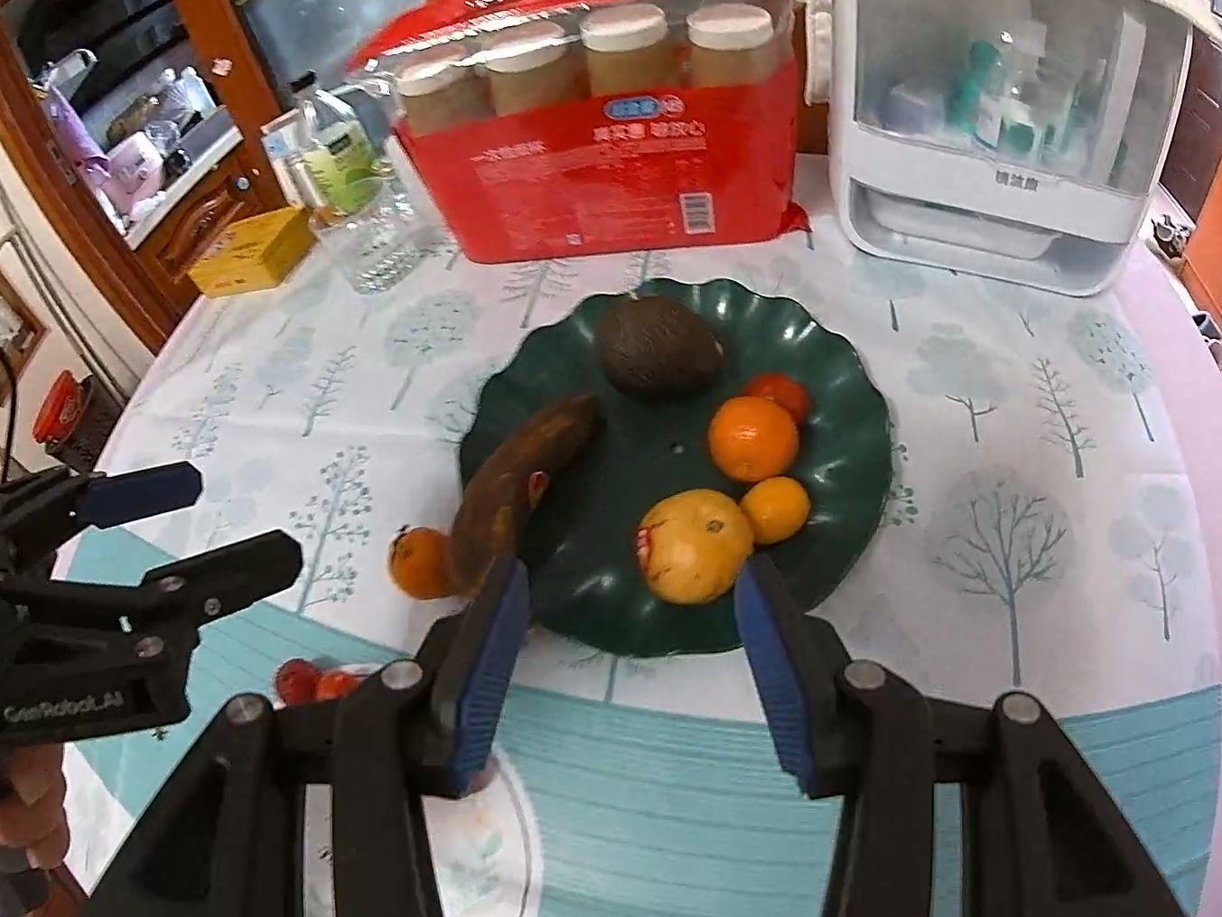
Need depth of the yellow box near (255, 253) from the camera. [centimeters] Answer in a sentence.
It's roughly 50.5 cm from the lens.
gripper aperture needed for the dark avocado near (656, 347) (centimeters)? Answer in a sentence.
I'd say 7.0 cm.
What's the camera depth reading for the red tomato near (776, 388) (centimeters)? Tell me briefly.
Close to 29.7 cm.
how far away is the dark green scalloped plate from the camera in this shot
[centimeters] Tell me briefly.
Depth: 31.7 cm.
